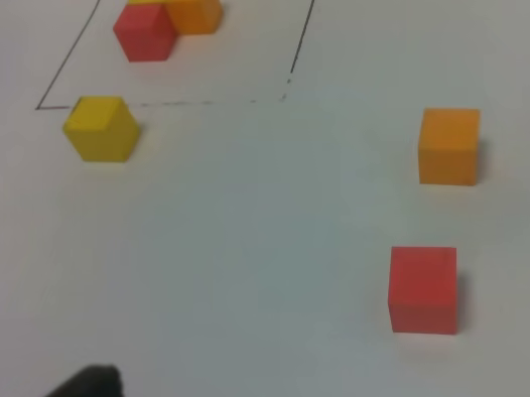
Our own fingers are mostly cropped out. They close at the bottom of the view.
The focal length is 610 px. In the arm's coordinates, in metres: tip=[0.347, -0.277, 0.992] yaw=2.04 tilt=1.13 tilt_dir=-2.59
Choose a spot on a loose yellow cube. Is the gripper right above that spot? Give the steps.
Loose yellow cube: at (101, 128)
Going straight down, the gripper lands: below the image
Error right in the image ≈ -0.207 m
Error up in the image ≈ 0.340 m
Image right, in the arm's axes = (cos(yaw), sin(yaw)) = (cos(2.04), sin(2.04)) = (-0.452, 0.892)
Image up, in the arm's axes = (-sin(yaw), cos(yaw)) = (-0.892, -0.452)
Move = error right × image right + error up × image up = -0.207 × (-0.452, 0.892) + 0.340 × (-0.892, -0.452) = (-0.210, -0.338) m
Target = tip + move = (0.347, -0.277) + (-0.210, -0.338) = (0.137, -0.615) m
Length of the move = √((-0.210)² + (-0.338)²) = 0.398 m
Lined up (within 0.02 m)? 0.398 ≥ 0.02, so no
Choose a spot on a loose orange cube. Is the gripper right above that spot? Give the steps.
Loose orange cube: at (449, 145)
Going straight down, the gripper lands: below the image
Error right in the image ≈ 0.063 m
Error up in the image ≈ 0.271 m
Image right, in the arm's axes = (cos(yaw), sin(yaw)) = (cos(2.04), sin(2.04)) = (-0.452, 0.892)
Image up, in the arm's axes = (-sin(yaw), cos(yaw)) = (-0.892, -0.452)
Move = error right × image right + error up × image up = 0.063 × (-0.452, 0.892) + 0.271 × (-0.892, -0.452) = (-0.270, -0.066) m
Target = tip + move = (0.347, -0.277) + (-0.270, -0.066) = (0.077, -0.343) m
Length of the move = √((-0.270)² + (-0.066)²) = 0.278 m
Lined up (within 0.02 m)? 0.278 ≥ 0.02, so no
